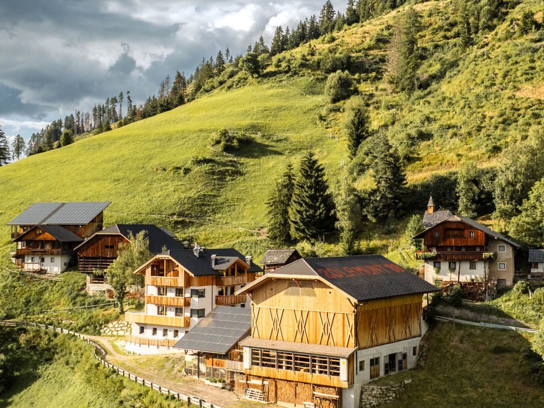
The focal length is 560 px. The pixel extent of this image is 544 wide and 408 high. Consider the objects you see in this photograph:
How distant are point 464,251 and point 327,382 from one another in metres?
19.8

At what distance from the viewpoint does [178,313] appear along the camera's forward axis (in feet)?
186

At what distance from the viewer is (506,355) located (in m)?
40.0

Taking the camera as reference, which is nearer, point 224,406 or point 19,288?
point 224,406

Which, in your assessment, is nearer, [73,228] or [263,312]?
[263,312]

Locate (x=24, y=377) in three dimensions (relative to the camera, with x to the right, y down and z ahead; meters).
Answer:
(-23.95, 16.96, 59.50)

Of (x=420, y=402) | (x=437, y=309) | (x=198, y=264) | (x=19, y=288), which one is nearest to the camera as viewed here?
(x=420, y=402)

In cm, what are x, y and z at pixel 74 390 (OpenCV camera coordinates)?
(-1704, 1633, 5262)

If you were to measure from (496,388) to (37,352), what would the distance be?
4659 centimetres

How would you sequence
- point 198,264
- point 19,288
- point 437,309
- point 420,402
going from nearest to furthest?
point 420,402
point 437,309
point 198,264
point 19,288

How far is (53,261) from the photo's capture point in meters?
78.7

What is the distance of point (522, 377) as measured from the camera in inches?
1491

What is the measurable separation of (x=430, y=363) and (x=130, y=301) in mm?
37455

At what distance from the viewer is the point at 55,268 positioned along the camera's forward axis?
78601mm

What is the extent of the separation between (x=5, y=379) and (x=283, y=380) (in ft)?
108

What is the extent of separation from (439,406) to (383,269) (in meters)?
12.1

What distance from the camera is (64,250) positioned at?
7878 cm

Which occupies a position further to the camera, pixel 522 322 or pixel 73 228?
pixel 73 228

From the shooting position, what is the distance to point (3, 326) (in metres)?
66.8

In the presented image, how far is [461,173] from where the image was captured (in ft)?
214

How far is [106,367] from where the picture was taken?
5170 centimetres

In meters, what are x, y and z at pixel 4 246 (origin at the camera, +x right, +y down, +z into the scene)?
(-37.75, 5.94, 86.24)

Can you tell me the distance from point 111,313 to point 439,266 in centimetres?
3680
